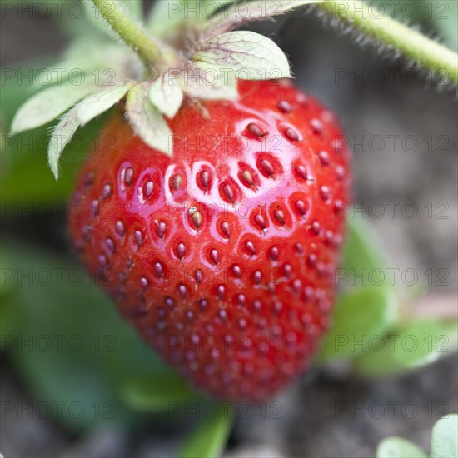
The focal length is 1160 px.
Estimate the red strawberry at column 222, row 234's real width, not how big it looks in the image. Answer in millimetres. 31 mm wide.
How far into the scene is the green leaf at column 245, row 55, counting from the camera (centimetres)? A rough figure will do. Around 12 cm.
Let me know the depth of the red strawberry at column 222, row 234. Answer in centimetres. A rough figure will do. Around 13 cm.
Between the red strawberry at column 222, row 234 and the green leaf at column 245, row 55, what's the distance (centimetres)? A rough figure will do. ~2 cm
